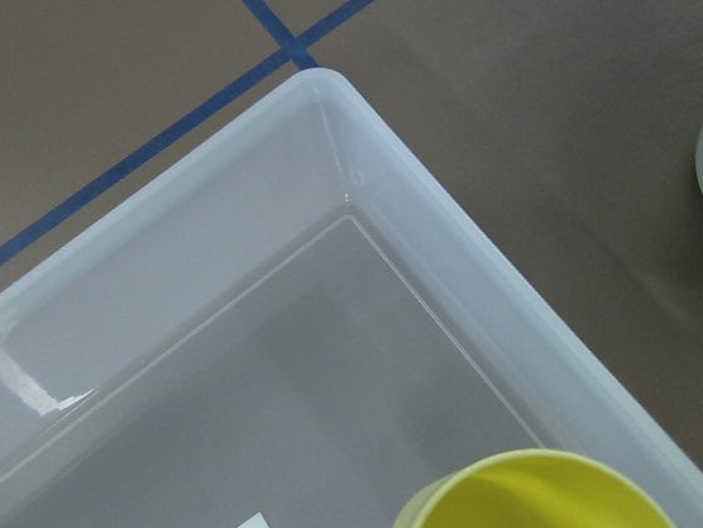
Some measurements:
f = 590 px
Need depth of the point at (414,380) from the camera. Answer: 27.3 centimetres
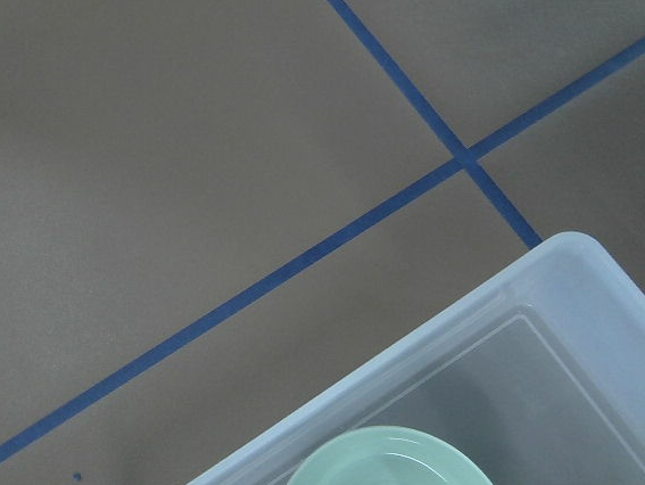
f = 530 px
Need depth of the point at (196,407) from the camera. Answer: 32.7 centimetres
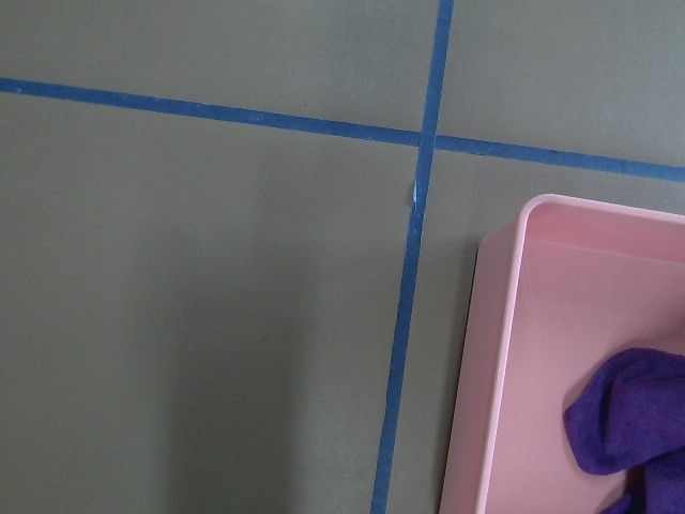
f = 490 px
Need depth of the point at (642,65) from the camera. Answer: 35.1 centimetres
